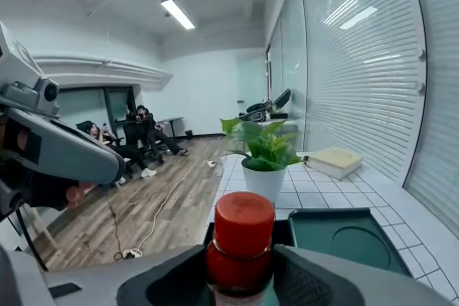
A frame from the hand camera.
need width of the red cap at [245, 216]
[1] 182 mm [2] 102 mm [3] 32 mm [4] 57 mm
[3]
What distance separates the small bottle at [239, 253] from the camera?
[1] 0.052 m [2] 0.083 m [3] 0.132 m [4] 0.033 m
[2]
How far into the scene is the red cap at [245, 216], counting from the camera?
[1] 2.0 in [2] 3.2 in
[2]
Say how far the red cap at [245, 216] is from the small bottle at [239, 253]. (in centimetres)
2.3 cm
